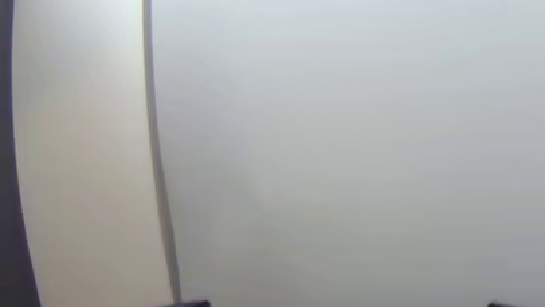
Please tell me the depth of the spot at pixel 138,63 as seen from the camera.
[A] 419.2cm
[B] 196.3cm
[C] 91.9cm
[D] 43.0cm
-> [C]
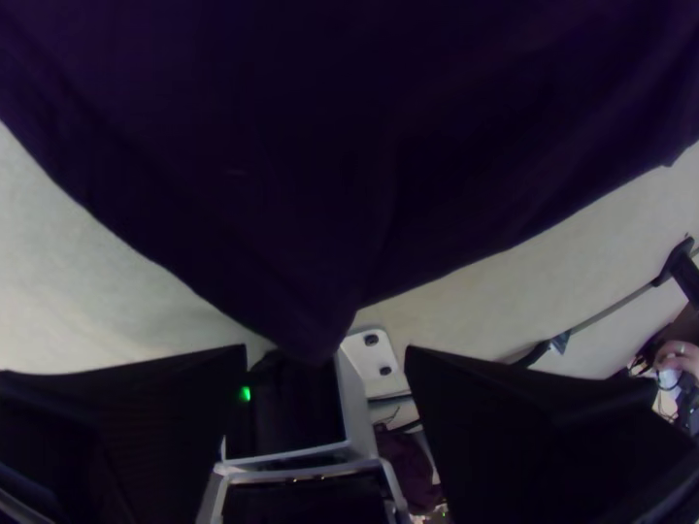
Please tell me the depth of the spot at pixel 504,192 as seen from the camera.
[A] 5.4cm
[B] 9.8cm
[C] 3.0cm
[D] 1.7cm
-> [B]
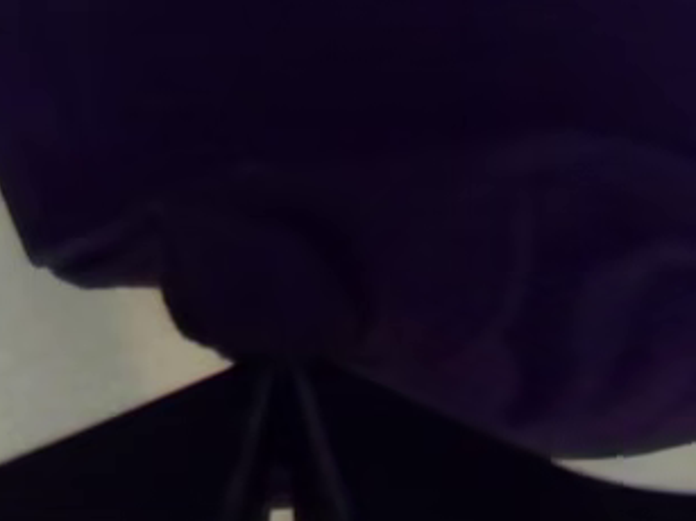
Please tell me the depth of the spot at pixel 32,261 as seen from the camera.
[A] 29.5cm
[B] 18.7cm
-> [B]
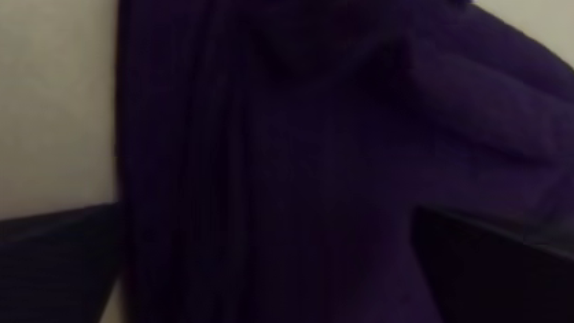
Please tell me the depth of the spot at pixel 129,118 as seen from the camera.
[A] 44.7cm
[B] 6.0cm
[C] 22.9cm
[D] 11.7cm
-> [D]
